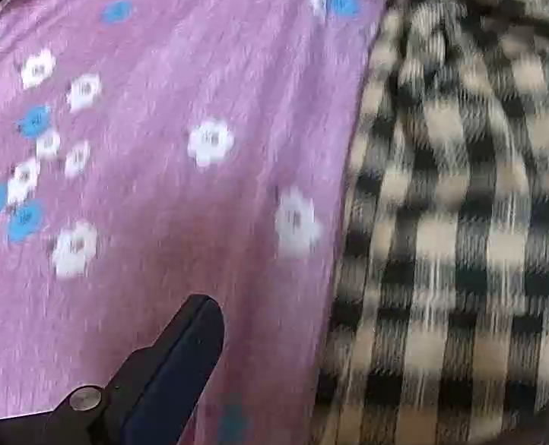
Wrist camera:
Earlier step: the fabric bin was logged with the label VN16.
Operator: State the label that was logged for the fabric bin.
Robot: The fabric bin was logged with the label VN16.
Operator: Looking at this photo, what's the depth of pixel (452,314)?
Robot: about 148 mm
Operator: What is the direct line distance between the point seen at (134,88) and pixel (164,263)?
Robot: about 107 mm
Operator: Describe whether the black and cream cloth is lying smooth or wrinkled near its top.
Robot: It is wrinkled and bunched up near its top.
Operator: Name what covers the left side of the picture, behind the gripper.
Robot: It is a purple fabric with white and blue flowers.
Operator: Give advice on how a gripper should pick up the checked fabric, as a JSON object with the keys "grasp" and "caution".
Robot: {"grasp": "pinch a raised fold of the cloth between the fingers", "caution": "lift slowly so it does not snag or drag the neighbouring fabric"}
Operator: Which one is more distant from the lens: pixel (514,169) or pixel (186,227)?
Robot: pixel (186,227)
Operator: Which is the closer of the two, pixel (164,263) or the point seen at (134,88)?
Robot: pixel (164,263)
